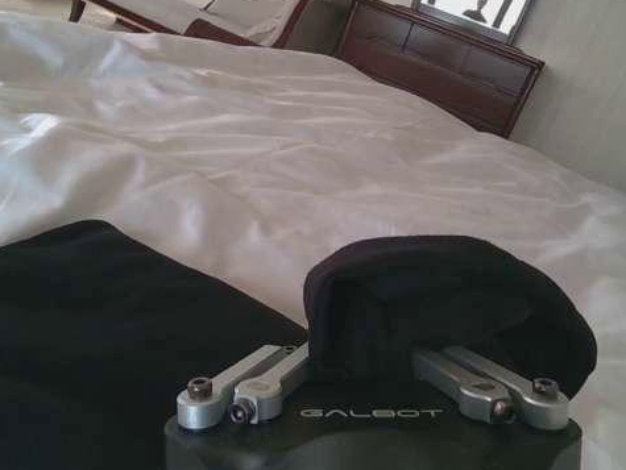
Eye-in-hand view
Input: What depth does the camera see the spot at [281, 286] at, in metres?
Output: 0.389
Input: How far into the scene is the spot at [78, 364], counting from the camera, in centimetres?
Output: 25.3
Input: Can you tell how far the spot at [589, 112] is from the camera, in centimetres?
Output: 302.6
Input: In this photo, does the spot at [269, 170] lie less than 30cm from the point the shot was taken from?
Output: no
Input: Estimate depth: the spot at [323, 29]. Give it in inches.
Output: 124.1
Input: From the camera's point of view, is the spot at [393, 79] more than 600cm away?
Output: no
